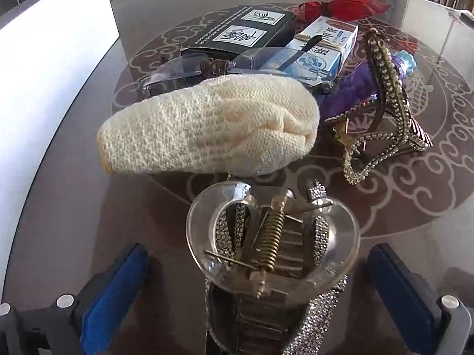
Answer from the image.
### What's the actual width across the cream knitted pouch?
about 41 mm

### In this image, which is closer: the blue-white carton or the rhinestone bow?
the rhinestone bow

### Is the black box or the cream knitted pouch the nearer one?
the cream knitted pouch

### What's the camera depth reading for the dark round table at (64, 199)?
about 125 mm

